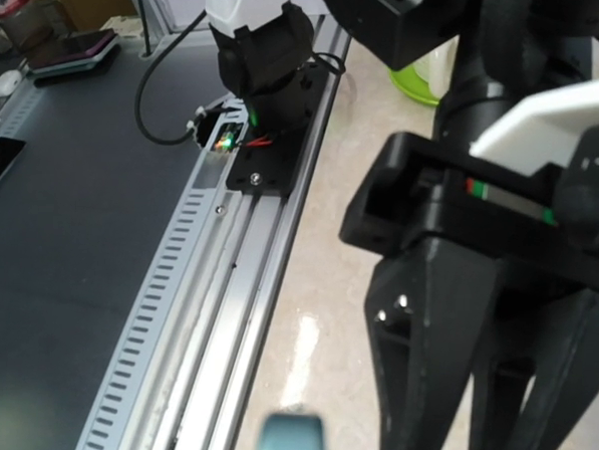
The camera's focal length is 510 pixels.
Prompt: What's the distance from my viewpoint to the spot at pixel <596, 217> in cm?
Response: 8.5

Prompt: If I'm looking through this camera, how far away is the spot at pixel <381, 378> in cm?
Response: 15.8

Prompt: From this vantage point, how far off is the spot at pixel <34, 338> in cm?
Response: 46.0

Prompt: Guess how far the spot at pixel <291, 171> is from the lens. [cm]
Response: 50.0

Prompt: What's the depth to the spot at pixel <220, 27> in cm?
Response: 41.5

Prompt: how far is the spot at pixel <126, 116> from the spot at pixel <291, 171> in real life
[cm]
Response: 26.8

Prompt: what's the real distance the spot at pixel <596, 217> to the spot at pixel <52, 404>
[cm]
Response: 45.6

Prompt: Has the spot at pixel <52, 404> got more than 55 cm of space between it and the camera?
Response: no

